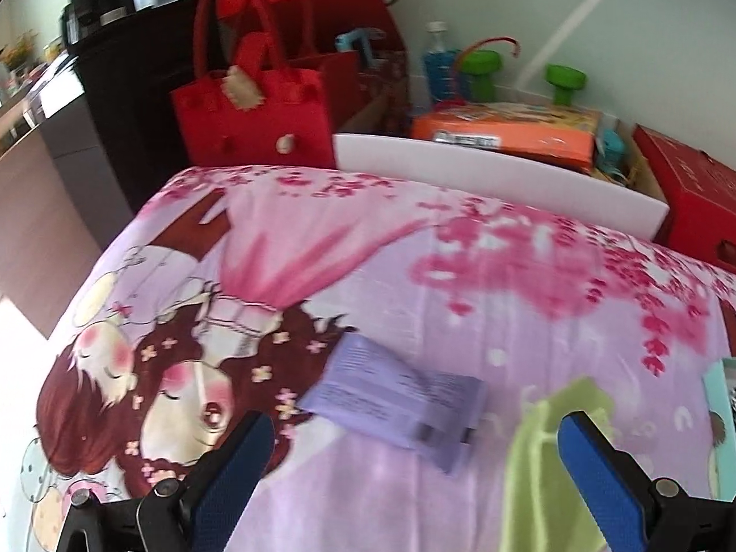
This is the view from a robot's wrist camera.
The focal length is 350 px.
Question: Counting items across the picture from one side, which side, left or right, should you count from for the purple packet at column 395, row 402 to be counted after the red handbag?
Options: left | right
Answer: left

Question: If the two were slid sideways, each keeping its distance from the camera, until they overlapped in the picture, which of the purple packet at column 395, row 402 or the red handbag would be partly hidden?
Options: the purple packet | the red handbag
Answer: the red handbag

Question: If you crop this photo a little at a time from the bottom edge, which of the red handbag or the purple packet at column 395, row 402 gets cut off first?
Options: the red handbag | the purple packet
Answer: the purple packet

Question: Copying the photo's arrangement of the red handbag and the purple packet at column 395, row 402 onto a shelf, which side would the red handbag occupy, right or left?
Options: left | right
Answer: left

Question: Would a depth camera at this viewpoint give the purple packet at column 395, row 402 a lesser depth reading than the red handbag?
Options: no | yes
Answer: yes

